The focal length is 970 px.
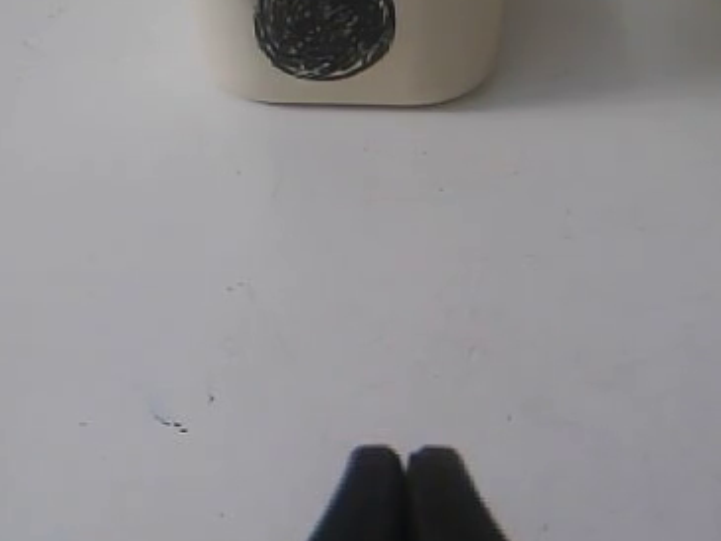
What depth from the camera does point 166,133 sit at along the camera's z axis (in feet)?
1.589

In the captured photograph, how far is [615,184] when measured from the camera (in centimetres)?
43.8

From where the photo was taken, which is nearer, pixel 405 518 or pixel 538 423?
pixel 405 518

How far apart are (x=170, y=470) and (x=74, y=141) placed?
0.225 meters

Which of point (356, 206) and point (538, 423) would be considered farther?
point (356, 206)

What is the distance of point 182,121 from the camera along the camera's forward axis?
0.493 metres

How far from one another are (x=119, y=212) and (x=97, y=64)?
149 millimetres

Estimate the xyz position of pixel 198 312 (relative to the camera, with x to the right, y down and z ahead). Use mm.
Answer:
(-62, 16, 376)

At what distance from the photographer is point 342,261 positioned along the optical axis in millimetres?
399

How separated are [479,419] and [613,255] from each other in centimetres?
11.1

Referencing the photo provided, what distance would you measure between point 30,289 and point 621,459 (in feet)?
0.769

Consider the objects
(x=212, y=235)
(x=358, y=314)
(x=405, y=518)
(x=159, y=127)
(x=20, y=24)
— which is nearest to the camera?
(x=405, y=518)

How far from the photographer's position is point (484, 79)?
1.695 feet

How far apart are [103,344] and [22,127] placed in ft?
0.589

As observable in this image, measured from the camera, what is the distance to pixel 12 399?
1.124 ft

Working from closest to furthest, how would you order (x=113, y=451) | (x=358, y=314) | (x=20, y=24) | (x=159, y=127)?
(x=113, y=451) → (x=358, y=314) → (x=159, y=127) → (x=20, y=24)

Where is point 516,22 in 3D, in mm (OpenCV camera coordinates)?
(92, -147, 571)

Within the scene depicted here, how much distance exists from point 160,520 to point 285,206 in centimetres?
17.1

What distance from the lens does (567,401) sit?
0.333 metres

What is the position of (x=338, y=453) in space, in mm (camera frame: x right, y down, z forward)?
(-7, 60, 318)

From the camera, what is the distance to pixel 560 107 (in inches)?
19.46

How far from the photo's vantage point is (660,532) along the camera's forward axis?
0.954ft

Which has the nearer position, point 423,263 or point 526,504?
point 526,504
